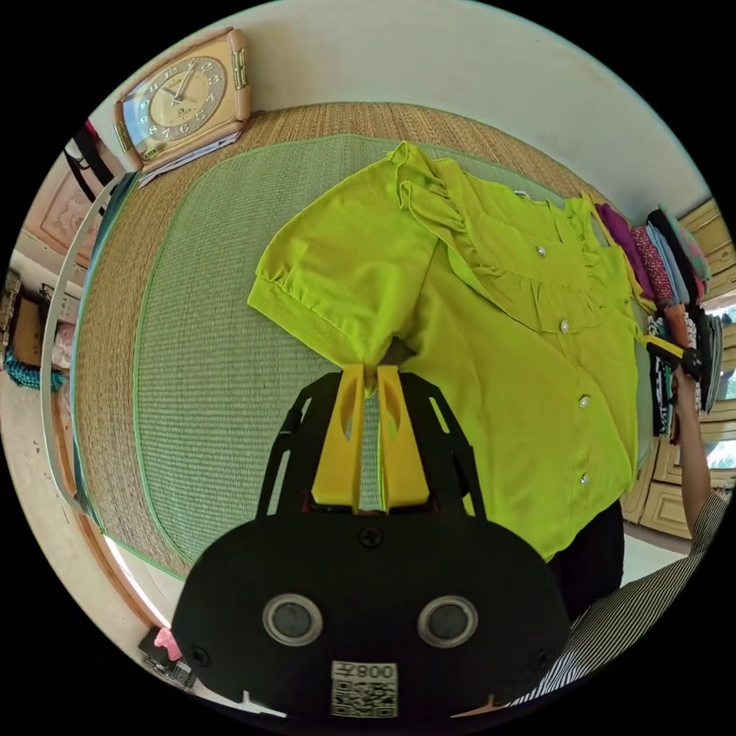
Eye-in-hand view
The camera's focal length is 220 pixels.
For this image, determine the depth of the surface at [396, 347]. In cm, please. 23.3 cm
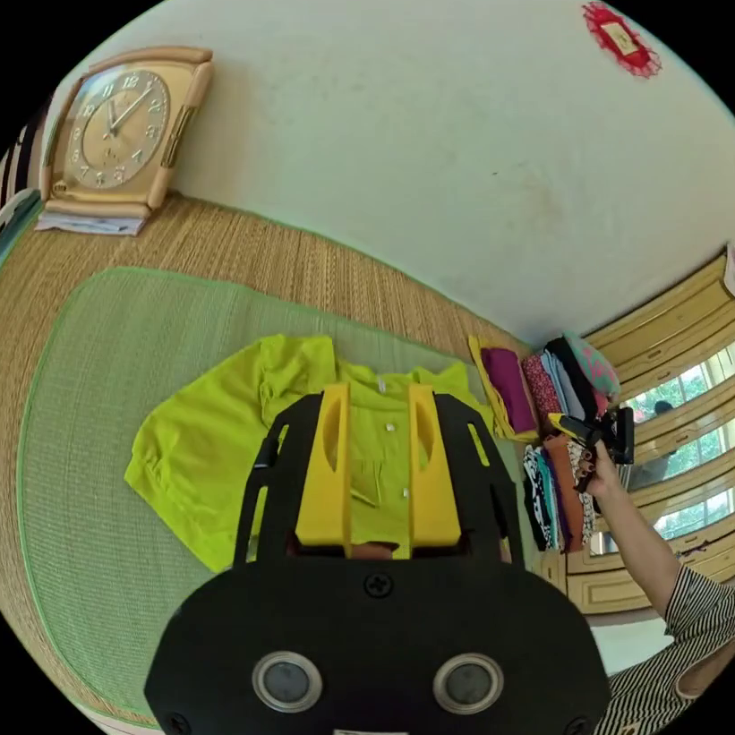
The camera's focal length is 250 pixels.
For this image, determine the depth of the surface at [230, 321]. In cm, please. 40.2 cm
